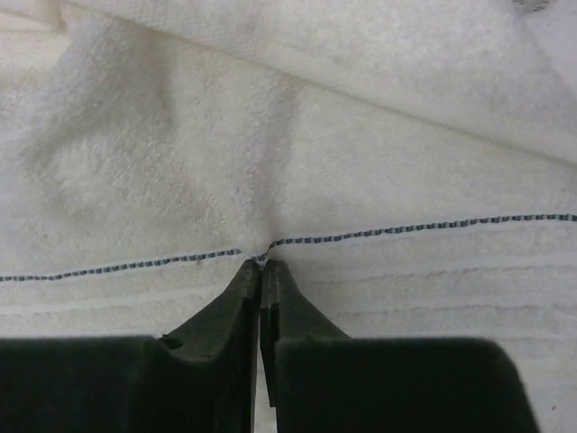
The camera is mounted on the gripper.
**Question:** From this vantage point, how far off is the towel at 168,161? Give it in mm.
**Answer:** 140

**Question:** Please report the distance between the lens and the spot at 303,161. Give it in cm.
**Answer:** 13.6

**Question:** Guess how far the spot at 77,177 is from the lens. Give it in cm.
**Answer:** 14.1

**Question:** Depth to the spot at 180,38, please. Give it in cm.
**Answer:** 12.8

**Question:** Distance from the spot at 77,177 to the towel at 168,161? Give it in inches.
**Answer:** 1.3

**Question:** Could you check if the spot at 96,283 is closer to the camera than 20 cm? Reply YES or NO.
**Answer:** YES.

